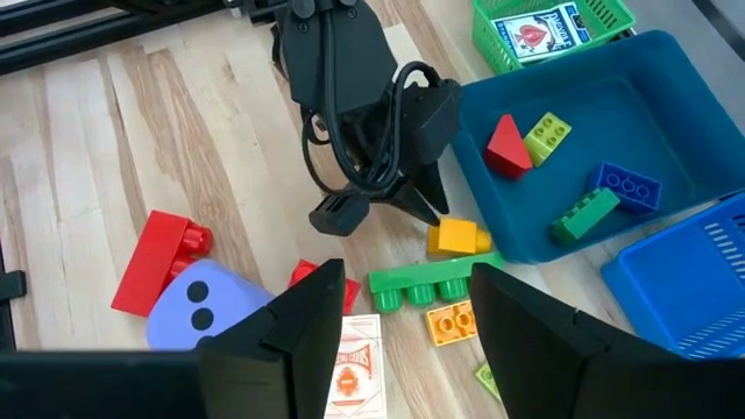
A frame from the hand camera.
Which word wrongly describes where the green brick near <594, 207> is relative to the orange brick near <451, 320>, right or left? left
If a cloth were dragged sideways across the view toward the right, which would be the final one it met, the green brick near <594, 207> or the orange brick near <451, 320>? the green brick
